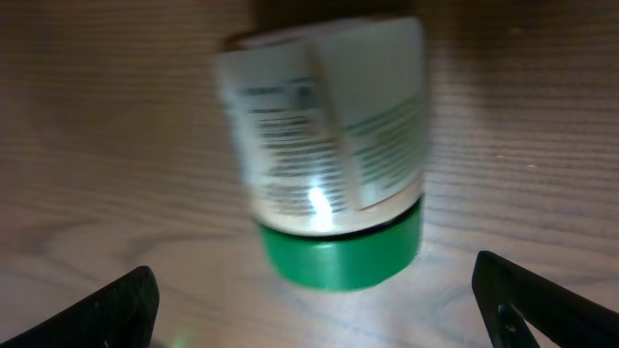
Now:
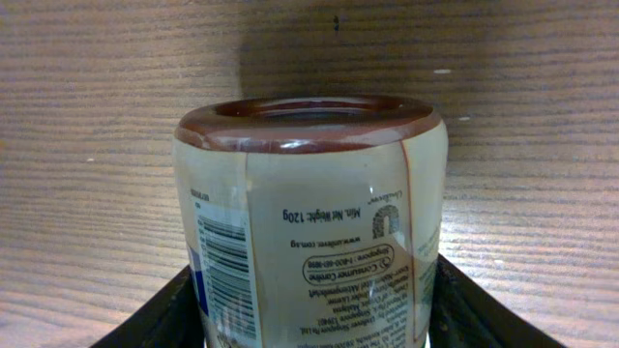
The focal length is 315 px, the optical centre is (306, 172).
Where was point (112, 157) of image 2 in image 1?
[193, 70]
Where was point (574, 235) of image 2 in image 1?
[606, 141]
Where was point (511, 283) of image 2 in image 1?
[540, 186]
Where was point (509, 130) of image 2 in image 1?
[557, 41]
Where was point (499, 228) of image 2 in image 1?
[535, 135]
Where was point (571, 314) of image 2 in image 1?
[591, 215]
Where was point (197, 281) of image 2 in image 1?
on the gripper
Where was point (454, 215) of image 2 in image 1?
[495, 122]
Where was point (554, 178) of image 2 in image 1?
[595, 86]
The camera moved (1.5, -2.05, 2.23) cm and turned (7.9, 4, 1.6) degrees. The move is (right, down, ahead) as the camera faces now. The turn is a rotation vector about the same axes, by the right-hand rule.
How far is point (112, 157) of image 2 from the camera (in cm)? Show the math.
In image 1: (193, 70)
Lens distortion: small
With the camera's turn undone = (193, 70) rotated by (-7.9, -4, -1.6) degrees = (170, 118)
Parallax in x = 170 - 112 = 58 px
Pixels from centre = 170 - 306 = -136 px
Depth = (focal length * move right - pixels from centre * move ahead) / parallax = (315 * 1.5 - (-136) * 2.23) / 58 = (472.5 - (-303.28)) / 58 = 775.78 / 58 = 13.4 cm
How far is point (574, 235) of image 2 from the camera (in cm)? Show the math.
In image 1: (606, 141)
Lens distortion: small
With the camera's turn undone = (606, 141) rotated by (-7.9, -4, -1.6) degrees = (565, 178)
Parallax in y = 178 - 235 = -57 px
Pixels from centre = 178 - 172 = 6 px
Depth = (focal length * move down - pixels from centre * move ahead) / parallax = (315 * (-2.05) - 6 * 2.23) / (-57) = (-645.75 - 13.38) / (-57) = -659.13 / (-57) = 11.6 cm
